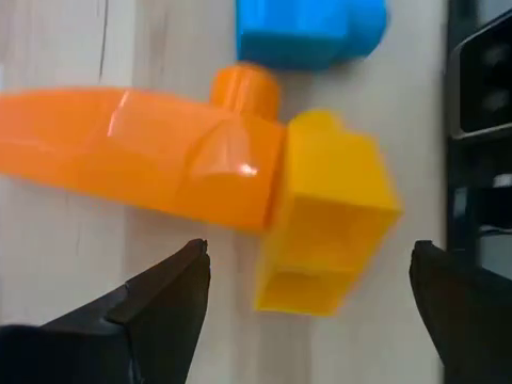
If the yellow block at <337, 209> were dragged vertically to the bottom of the photo, would the bottom-left quarter contain it?
no

For the long curved orange block at <174, 155> to have a larger x coordinate than the yellow block at <337, 209>, which way must the x-axis increase across the image: right or left?
left

Bucketing x into two bins where bin 0 is the left half, which does the long curved orange block at <174, 155> fall in, column 0 or column 1?
column 0

If the robot must leave behind whichever item appears nearer the top of the photo, which of the long curved orange block at <174, 155> or the blue block at <297, 33> does it take?
the long curved orange block

